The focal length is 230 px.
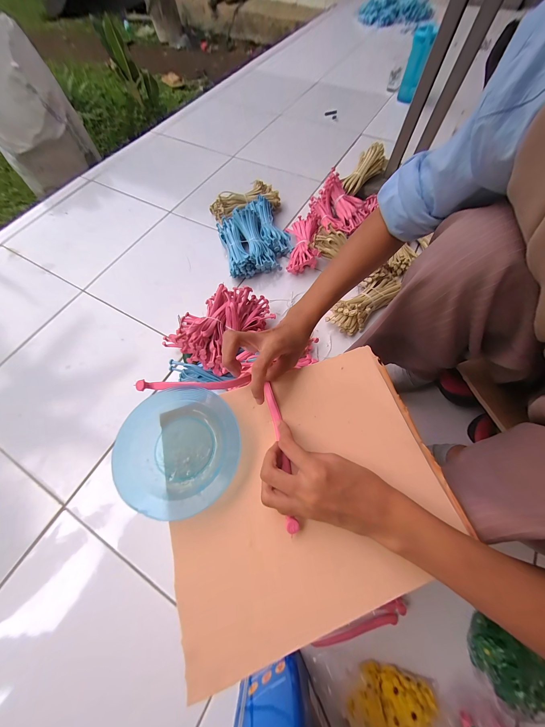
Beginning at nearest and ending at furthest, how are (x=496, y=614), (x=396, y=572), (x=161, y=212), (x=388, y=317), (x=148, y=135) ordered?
(x=496, y=614) → (x=396, y=572) → (x=388, y=317) → (x=161, y=212) → (x=148, y=135)

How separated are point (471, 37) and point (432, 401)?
781 millimetres

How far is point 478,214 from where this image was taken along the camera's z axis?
0.209 metres

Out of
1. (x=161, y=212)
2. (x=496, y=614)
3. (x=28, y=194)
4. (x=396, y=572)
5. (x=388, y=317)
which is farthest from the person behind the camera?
(x=28, y=194)

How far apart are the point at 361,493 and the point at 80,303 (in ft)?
2.680

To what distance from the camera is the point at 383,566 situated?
0.223m

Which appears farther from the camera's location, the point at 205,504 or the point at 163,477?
the point at 163,477

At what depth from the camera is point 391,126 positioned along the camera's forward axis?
1023 mm

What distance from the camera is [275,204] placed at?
0.745 meters

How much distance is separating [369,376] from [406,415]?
0.060 m

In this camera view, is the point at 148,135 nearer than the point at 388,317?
No

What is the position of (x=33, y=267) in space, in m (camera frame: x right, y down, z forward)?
(-0.722, -0.289, 0.705)

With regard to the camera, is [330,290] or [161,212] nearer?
[330,290]

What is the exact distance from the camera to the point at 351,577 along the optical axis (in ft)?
0.725

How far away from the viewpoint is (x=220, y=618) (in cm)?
20.8

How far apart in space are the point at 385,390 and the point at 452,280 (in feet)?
0.437

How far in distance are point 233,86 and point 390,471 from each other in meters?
1.775

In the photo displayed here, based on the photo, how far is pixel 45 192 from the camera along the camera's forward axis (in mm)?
1037

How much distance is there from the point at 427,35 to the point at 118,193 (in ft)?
4.057

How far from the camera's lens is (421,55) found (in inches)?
34.16

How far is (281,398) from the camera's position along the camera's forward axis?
28.9cm

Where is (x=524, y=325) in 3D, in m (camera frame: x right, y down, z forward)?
(0.235, -0.035, 0.218)

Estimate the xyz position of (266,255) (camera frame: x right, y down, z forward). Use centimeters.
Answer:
(-1.6, -29.9, 64.5)
